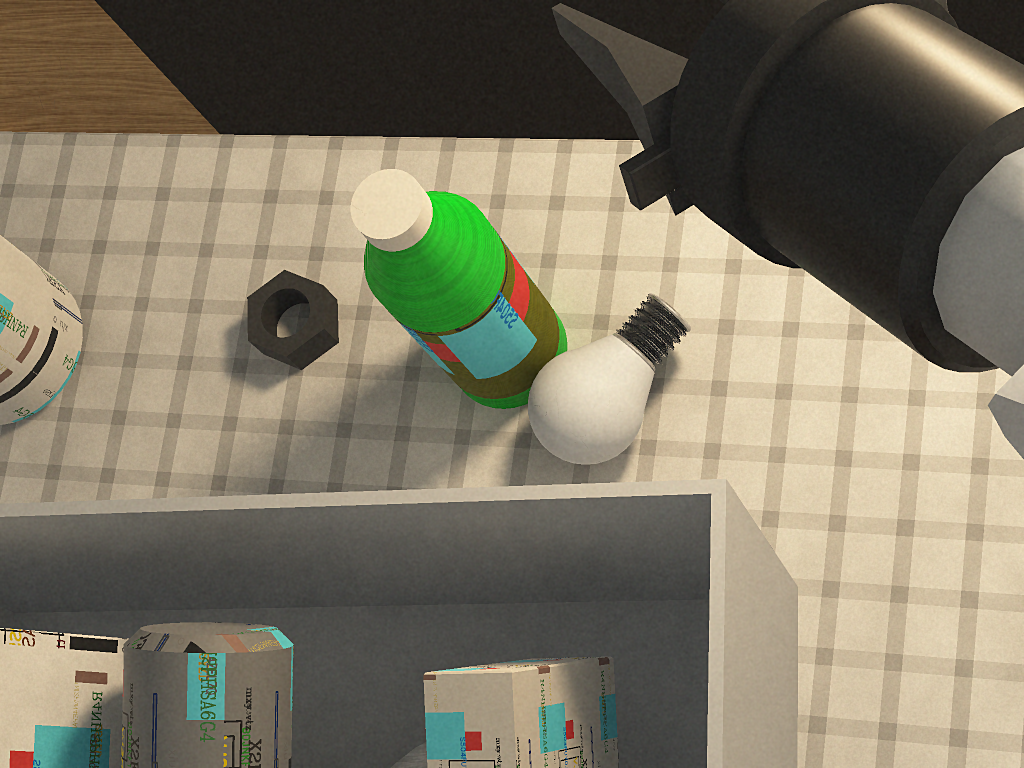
(1) Report the depth value at the nut at pixel (274, 307). Tell me briefly.
Solution: Close to 106.0cm.
(2) How far does the bottle at pixel (455, 287) lie from the point of view of this shot? Answer in a sentence.
Solution: It's 90.1cm away.
(3) Report the depth value at the bulb at pixel (603, 386). Answer in a sentence.
Solution: The camera is 96.0cm from the bulb at pixel (603, 386).
(4) From the camera, how far is the spot at pixel (462, 485)? Answer in a sentence.
Solution: It's roughly 101.5cm from the lens.
(5) Tell me which of the spot at pixel (700, 181) and the spot at pixel (235, 206) is more distant from the lens. Answer in a sentence.
Solution: The more distant is the spot at pixel (235, 206).
